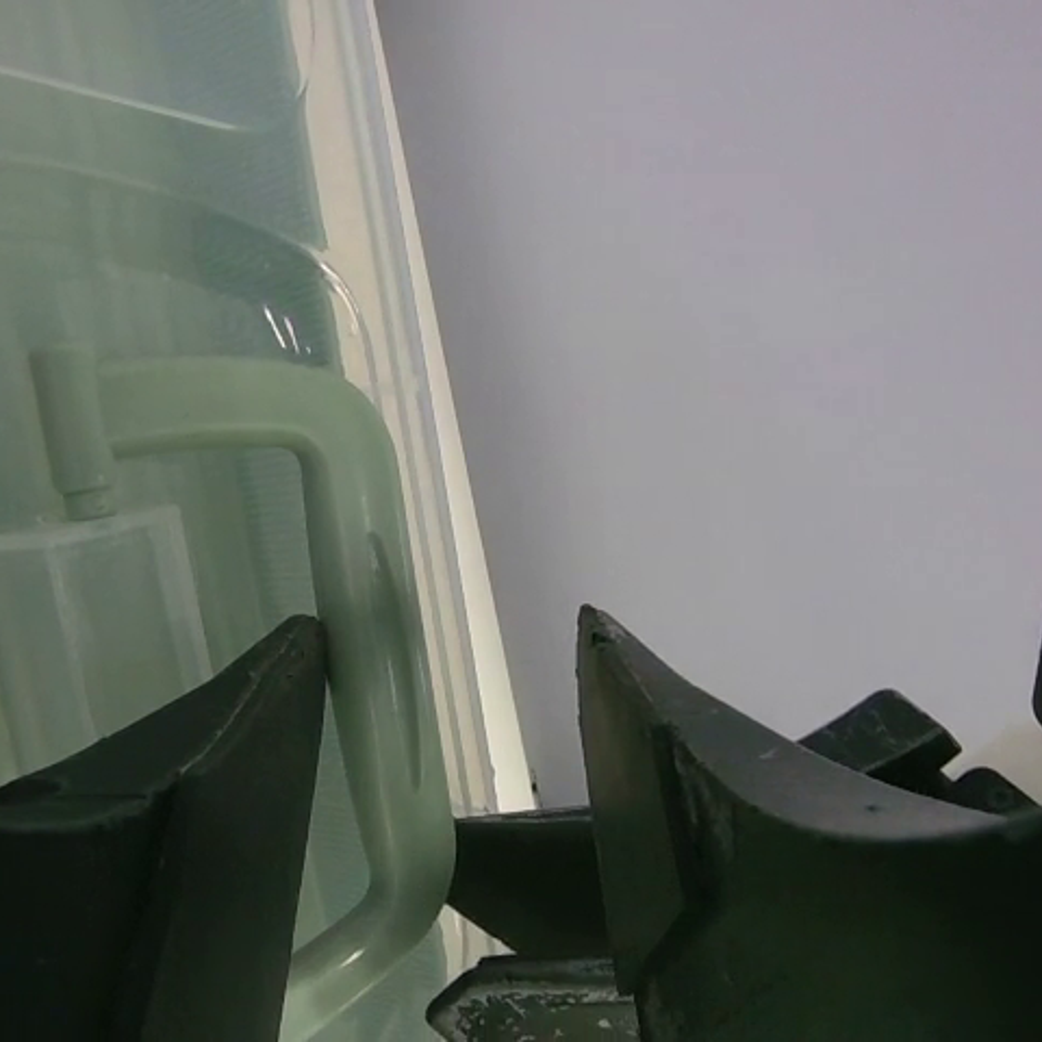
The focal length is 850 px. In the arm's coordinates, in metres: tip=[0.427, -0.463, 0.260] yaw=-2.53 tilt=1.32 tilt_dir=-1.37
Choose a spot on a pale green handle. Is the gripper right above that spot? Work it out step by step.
Pale green handle: at (357, 654)
Going straight down, the gripper lands at: (393, 629)
Offset right in the image ≈ -0.006 m
Offset up in the image ≈ -0.005 m
Image right, in the arm's axes = (cos(yaw), sin(yaw)) = (cos(-2.53), sin(-2.53)) = (-0.819, -0.574)
Image up, in the arm's axes = (-sin(yaw), cos(yaw)) = (0.574, -0.819)
Move = offset right · image right + offset up · image up = -0.006 · (-0.819, -0.574) + (-0.005) · (0.574, -0.819) = (0.002, 0.008) m
Goal = tip + move = (0.427, -0.463) + (0.002, 0.008) = (0.429, -0.455) m
Length of the move = √(0.002² + 0.008²) = 0.008 m
Lined up (within 0.02 m)? 0.008 < 0.02, so yes
